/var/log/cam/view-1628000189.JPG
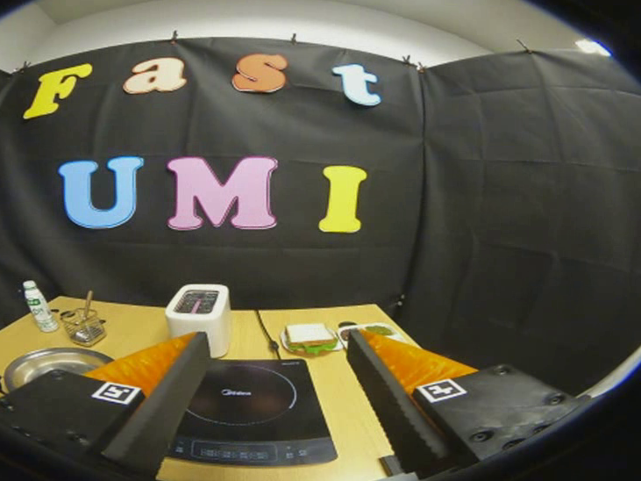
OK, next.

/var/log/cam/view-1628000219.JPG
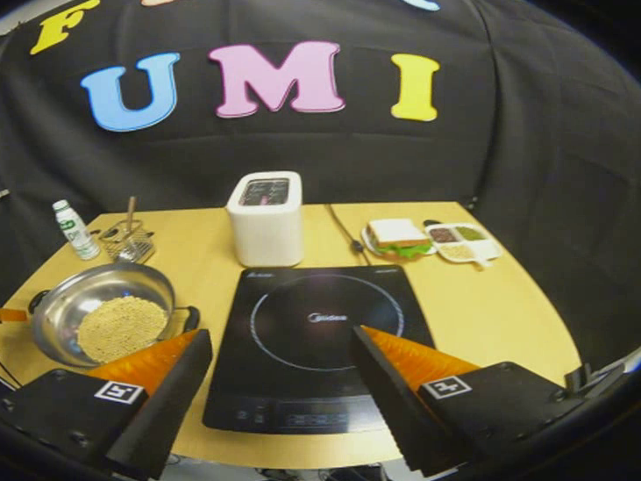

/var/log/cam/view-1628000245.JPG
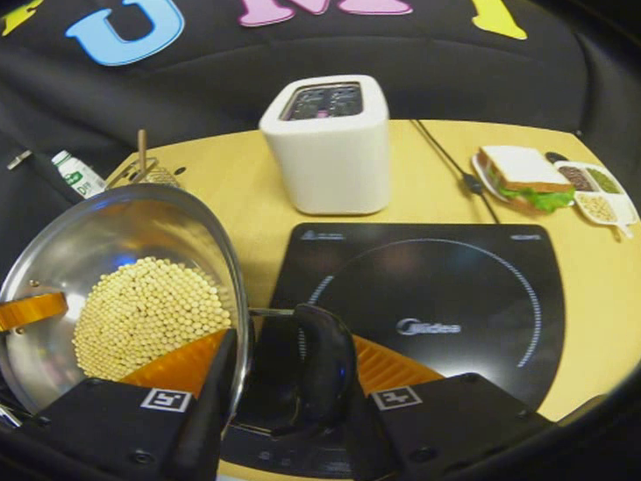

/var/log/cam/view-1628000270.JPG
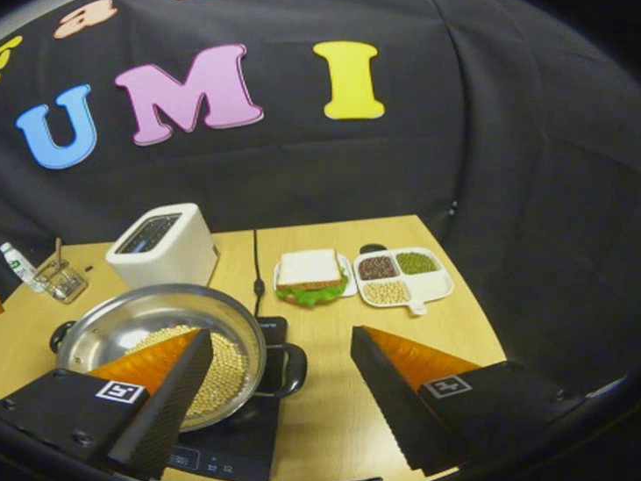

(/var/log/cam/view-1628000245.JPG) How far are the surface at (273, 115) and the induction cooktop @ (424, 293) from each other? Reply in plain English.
Best guess: 24.3 cm.
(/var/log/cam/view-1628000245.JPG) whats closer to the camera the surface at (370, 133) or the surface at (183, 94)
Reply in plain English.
It's the surface at (370, 133).
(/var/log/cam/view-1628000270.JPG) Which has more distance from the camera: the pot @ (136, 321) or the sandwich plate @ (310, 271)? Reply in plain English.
That's the sandwich plate.
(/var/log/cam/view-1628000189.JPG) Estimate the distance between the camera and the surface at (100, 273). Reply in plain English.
77.3 cm from the camera.
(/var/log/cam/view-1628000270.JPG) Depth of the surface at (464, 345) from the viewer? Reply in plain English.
It's roughly 29.2 cm from the lens.
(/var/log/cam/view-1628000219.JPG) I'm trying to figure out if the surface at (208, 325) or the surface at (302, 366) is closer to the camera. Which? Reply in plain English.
Closer: the surface at (302, 366)
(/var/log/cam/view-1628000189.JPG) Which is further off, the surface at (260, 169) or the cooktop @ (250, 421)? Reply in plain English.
The surface at (260, 169) is deeper.
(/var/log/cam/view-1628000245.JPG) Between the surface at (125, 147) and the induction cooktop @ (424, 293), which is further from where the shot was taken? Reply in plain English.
The surface at (125, 147) is more distant.
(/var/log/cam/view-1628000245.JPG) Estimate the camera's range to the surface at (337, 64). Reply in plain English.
It's 49.5 cm away.
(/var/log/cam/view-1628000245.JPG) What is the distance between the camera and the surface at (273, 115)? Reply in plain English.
Maybe 24.5 cm.
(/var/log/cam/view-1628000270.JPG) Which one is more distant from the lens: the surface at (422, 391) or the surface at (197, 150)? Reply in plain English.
The surface at (197, 150) is further away.
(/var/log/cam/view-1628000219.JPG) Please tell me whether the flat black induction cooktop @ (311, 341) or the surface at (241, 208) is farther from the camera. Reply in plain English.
I think the surface at (241, 208).
